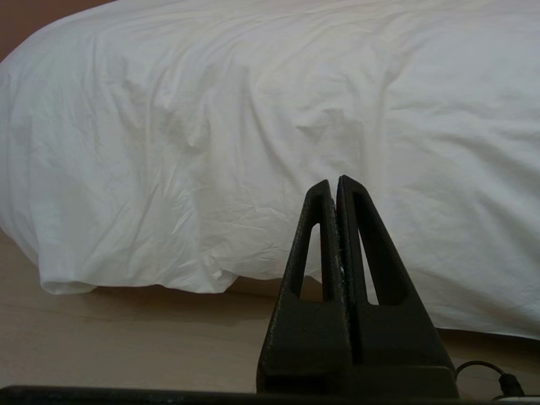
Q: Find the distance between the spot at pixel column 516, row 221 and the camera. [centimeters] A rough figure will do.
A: Roughly 45 cm.
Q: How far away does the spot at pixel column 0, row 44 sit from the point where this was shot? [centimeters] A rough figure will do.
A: 149 cm.
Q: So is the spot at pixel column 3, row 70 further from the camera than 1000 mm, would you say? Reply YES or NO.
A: NO
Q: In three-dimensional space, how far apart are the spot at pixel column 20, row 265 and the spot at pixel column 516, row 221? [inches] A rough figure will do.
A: Around 49 in, point to point.
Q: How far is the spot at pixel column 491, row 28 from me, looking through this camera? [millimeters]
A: Roughly 500 mm.
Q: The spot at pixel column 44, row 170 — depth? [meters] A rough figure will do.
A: Roughly 0.65 m.
